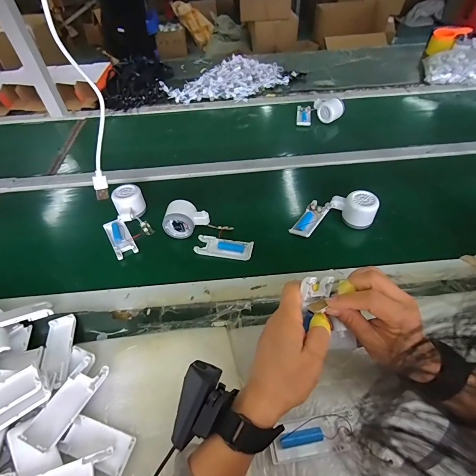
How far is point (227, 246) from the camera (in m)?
0.53
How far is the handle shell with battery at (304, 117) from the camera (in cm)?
86.0
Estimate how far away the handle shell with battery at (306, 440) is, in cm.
34.2
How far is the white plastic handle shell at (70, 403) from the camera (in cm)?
36.1
